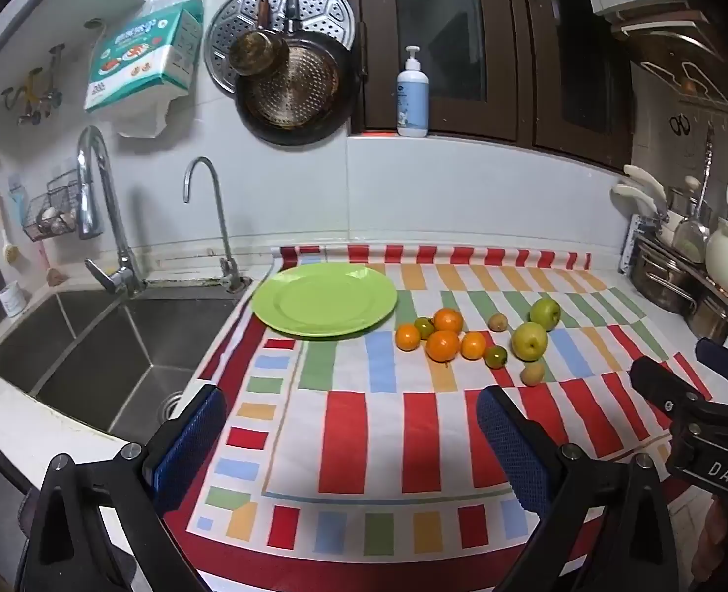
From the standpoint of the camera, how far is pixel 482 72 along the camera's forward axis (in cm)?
47.8

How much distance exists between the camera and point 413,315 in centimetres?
43.8

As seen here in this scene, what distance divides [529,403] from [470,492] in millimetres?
131

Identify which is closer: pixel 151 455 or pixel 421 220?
pixel 151 455

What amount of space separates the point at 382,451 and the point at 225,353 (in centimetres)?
23.7

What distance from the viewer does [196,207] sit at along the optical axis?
559 millimetres

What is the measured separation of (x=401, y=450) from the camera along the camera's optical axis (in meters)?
0.247

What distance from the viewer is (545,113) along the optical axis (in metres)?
0.500

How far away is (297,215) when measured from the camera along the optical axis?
57.6cm

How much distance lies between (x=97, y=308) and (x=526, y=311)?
878 millimetres

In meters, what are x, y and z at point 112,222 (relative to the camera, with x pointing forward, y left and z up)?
(0.459, 0.527, 0.160)

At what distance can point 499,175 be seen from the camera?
525 millimetres

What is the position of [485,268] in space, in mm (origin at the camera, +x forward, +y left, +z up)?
(584, -250, 57)

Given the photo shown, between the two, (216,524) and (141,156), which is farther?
(141,156)

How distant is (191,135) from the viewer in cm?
47.8

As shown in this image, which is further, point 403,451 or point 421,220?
point 421,220

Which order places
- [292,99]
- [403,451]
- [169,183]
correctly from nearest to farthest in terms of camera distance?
1. [403,451]
2. [292,99]
3. [169,183]

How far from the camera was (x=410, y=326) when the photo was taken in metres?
0.370

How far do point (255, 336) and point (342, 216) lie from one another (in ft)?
0.983

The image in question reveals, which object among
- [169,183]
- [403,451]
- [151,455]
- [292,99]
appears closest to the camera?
[151,455]

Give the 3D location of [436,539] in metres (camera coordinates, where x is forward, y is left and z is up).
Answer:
(0.170, -0.057, -0.184)

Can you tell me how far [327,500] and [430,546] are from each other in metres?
0.091

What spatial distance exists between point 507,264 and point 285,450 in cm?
55.4
